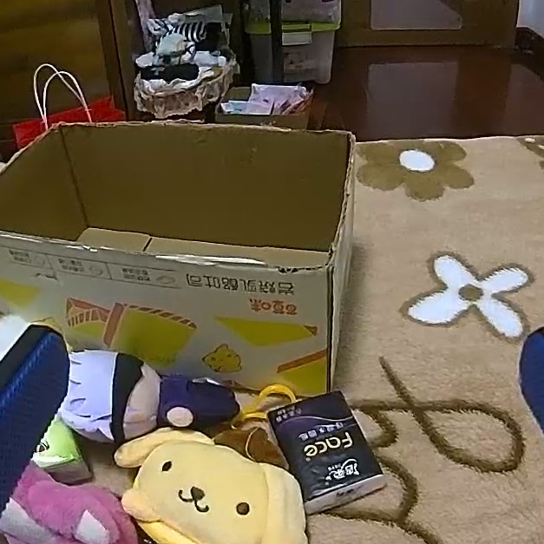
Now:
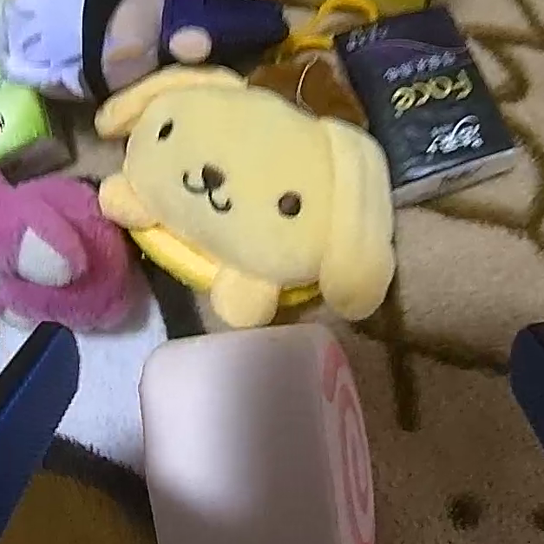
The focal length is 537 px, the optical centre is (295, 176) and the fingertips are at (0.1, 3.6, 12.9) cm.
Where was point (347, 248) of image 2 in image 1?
[277, 533]
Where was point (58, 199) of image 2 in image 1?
[100, 498]
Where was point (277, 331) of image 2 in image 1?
out of view
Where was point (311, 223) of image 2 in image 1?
[255, 519]
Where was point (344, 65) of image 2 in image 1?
[274, 431]
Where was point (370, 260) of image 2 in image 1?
[292, 539]
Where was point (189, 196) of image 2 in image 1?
[182, 503]
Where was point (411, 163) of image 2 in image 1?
[316, 486]
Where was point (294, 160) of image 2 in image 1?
[245, 485]
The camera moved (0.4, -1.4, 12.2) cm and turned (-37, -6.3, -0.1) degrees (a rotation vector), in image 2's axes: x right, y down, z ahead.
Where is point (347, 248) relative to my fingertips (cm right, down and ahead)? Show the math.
Match in image 1: (277, 533)
Lens distortion: too large to triangulate
Depth by eye: about 14.2 cm
Right of the camera = (x - centre x) * depth / focal length = (347 - 295) * 14.2 / 537 = 1.4 cm
Down from the camera = (y - centre y) * depth / focal length = (248 - 176) * 14.2 / 537 = 1.9 cm
From the fingertips = (right, down, depth) - fingertips = (1.4, 1.9, 14.2) - (0.1, 3.6, 12.9) = (1.3, -1.7, 1.3) cm
Would closing now pinch that exact spot? no
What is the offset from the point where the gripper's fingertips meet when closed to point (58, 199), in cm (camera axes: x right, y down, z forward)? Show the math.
Match in image 1: (100, 498)
Lens distortion: too large to triangulate
Depth by eye: about 15.2 cm
Right of the camera: about -7.2 cm
Down from the camera: about 0.7 cm
From the fingertips = (right, down, depth) - fingertips = (-7.2, 0.7, 15.2) - (0.1, 3.6, 12.9) = (-7.3, -2.9, 2.3) cm
Would closing now pinch that exact spot? no
